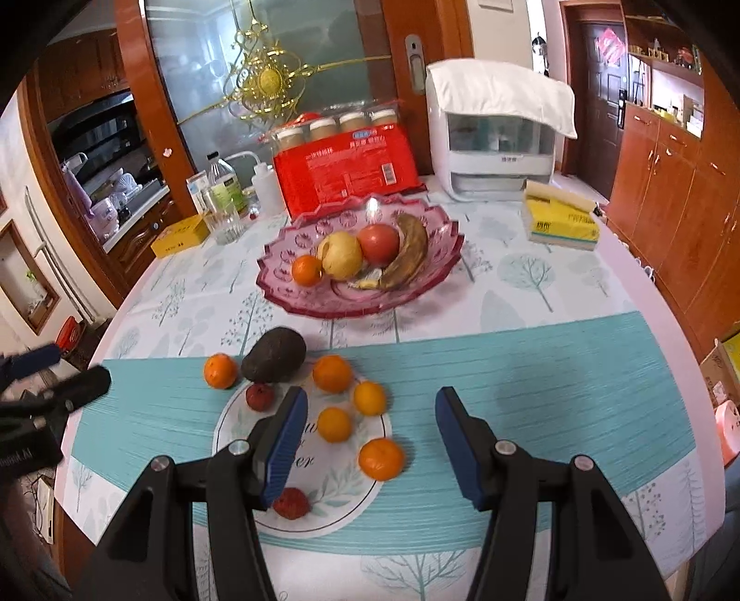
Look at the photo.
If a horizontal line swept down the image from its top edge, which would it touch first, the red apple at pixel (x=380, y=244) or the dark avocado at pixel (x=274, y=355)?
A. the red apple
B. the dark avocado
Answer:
A. the red apple
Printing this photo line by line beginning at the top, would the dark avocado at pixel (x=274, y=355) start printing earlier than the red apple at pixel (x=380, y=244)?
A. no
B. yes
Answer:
A. no
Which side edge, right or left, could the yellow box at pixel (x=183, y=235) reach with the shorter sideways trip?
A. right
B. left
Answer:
B. left
